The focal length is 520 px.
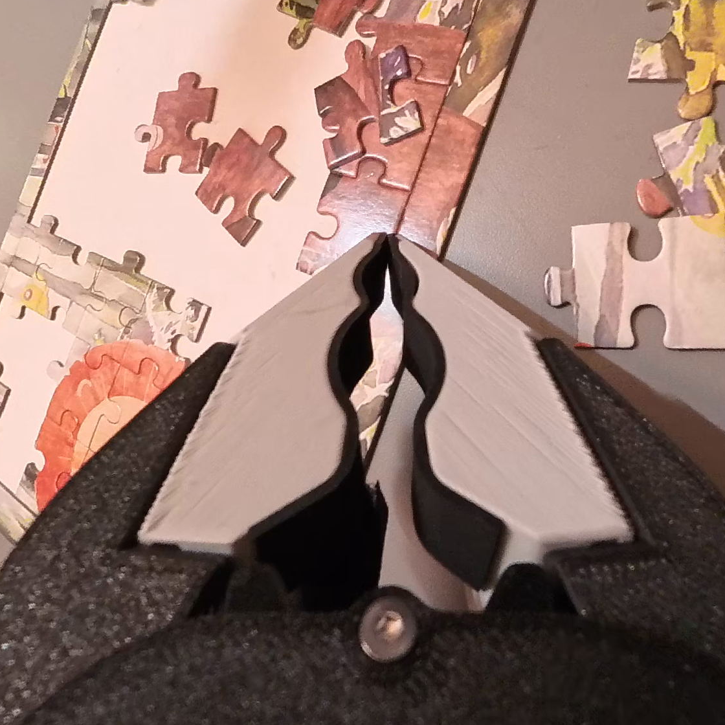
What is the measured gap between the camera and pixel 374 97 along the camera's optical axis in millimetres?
160

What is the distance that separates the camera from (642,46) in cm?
12.1

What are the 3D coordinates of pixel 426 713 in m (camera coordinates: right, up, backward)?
(0.006, -0.030, -0.050)

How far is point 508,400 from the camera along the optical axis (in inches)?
3.28

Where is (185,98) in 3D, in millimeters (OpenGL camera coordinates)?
(-71, 108, -203)

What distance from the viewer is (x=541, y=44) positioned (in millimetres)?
134

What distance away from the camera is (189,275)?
19.5 cm

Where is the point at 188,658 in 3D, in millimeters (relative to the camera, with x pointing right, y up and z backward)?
(-16, -27, -55)

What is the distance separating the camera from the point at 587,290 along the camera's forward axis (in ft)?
0.41

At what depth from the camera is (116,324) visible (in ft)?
0.69

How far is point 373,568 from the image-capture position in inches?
5.99

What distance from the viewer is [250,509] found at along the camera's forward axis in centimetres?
7.1
